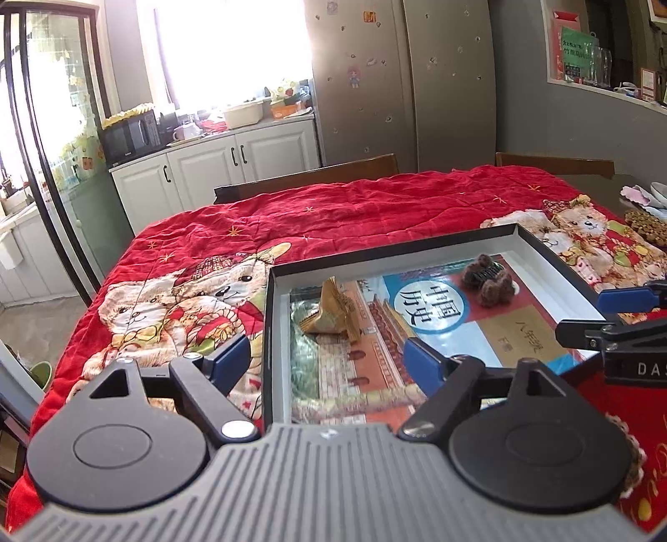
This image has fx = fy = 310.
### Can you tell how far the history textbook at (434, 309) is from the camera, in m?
Roughly 0.297 meters

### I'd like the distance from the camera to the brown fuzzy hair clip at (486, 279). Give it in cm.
Roughly 28.1 centimeters

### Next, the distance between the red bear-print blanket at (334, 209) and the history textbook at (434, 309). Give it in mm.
Roughly 273 millimeters

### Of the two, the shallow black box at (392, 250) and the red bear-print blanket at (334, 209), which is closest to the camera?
The shallow black box

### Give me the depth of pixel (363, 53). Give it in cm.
Roughly 111.8 centimeters

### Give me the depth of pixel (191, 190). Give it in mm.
Roughly 1737 millimeters

